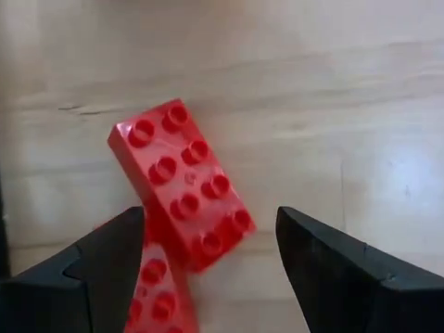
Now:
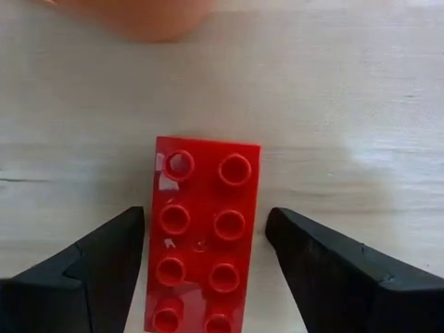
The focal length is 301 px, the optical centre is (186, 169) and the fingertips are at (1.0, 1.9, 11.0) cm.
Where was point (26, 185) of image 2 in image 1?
[101, 116]
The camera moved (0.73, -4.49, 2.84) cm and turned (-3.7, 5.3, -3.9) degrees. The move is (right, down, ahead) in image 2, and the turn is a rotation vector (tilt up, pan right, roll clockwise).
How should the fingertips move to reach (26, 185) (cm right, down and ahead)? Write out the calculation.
In image 1: (101, 116)
Lens distortion: small
With the camera's turn undone = (101, 116) rotated by (3.7, -5.3, 3.9) degrees = (73, 87)
Disparity in y = 87 - 185 = -98 px
Pixels from centre = 87 - 169 = -82 px
Depth = (focal length × move down - pixels from centre × move ahead) / disparity = (301 × (-4.49) - (-82) × 2.84) / (-98) = (-1351.49 - (-232.88)) / (-98) = -1118.61 / (-98) = 11.4 cm
Right of the camera = (x - centre x) × depth / focal length = (26 - 186) × 11.4 / 301 = -6.1 cm
Down from the camera = (y - centre y) × depth / focal length = (185 - 169) × 11.4 / 301 = 0.6 cm
Offset = (right, down, depth) - fingertips = (-6.1, 0.6, 11.4) - (1.0, 1.9, 11.0) = (-7.1, -1.3, 0.4) cm
Is that point where the fingertips would close? no
